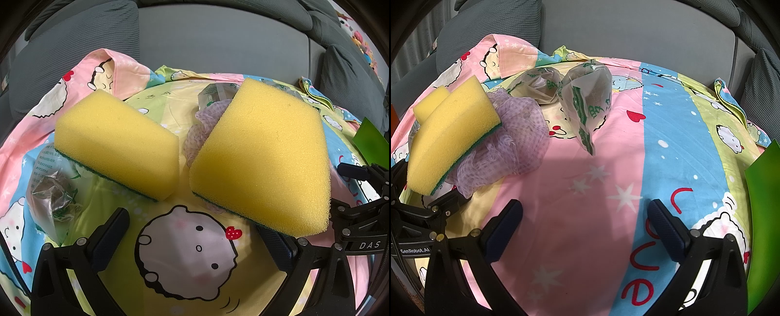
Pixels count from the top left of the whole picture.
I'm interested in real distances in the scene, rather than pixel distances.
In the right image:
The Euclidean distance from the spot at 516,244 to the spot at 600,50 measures 54 cm.
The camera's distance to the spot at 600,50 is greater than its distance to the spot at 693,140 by 25 cm.
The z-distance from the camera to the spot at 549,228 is 10 cm.
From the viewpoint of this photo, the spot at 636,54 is 38 cm away.
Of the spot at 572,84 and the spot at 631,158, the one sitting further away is the spot at 631,158.
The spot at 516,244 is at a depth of 9 cm.
